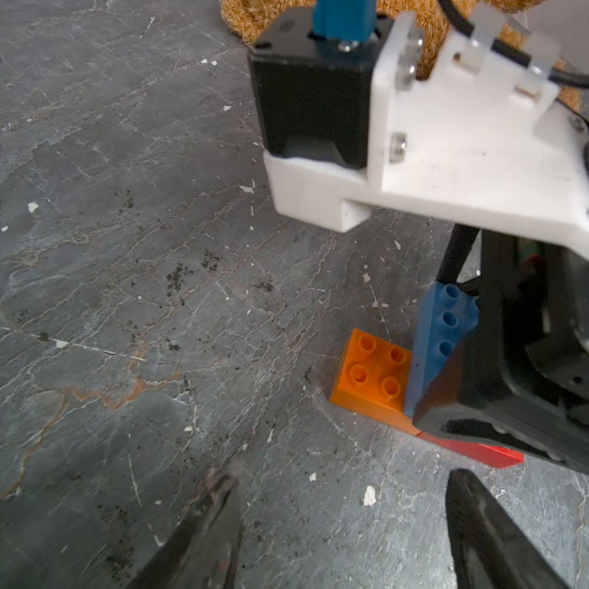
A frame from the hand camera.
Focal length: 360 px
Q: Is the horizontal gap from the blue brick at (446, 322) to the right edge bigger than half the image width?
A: no
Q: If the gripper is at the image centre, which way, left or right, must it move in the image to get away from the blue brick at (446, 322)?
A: left
